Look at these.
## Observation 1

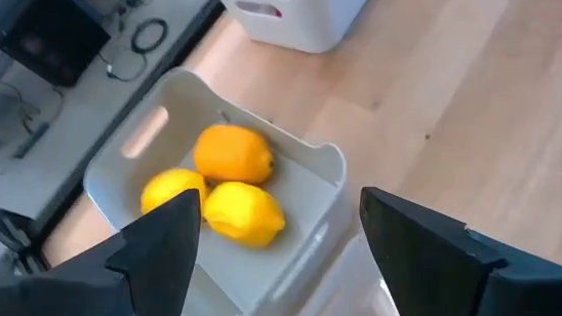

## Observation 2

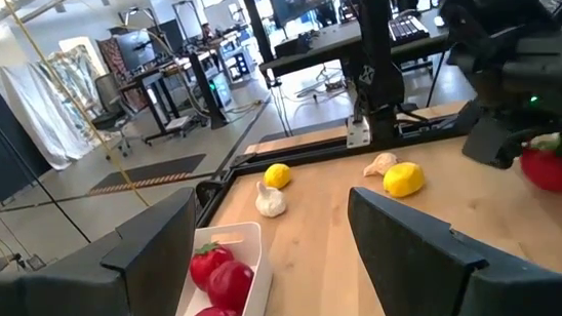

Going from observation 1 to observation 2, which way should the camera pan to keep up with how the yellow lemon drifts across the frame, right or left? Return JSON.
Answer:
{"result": "right"}
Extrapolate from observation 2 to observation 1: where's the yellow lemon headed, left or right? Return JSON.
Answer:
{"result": "left"}
